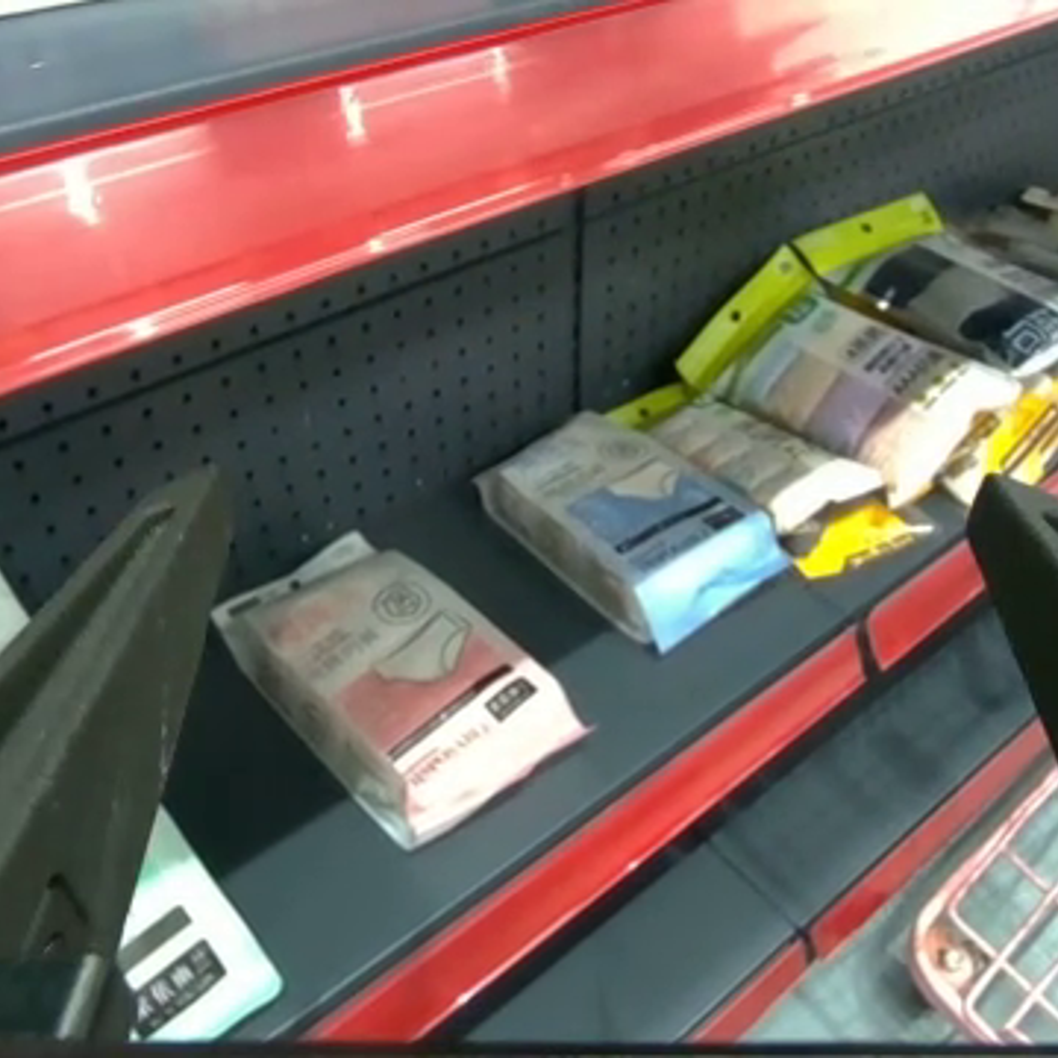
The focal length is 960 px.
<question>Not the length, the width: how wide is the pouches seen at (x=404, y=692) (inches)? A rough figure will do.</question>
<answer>5</answer>
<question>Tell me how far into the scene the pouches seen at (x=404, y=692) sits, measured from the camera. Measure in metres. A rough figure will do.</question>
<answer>0.52</answer>
